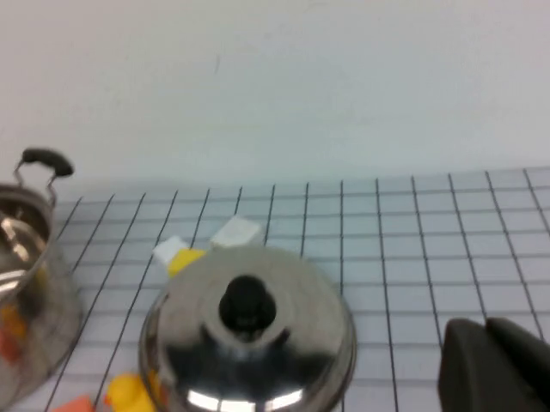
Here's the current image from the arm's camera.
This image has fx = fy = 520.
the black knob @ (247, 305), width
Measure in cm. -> Roughly 5.1 cm.
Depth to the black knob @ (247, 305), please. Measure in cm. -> I'd say 47.3 cm.
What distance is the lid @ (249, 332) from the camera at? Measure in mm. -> Maybe 489 mm.
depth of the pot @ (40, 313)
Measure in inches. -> The pot @ (40, 313) sits about 20.4 in away.
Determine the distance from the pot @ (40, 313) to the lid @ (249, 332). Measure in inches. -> That's roughly 8.2 in.
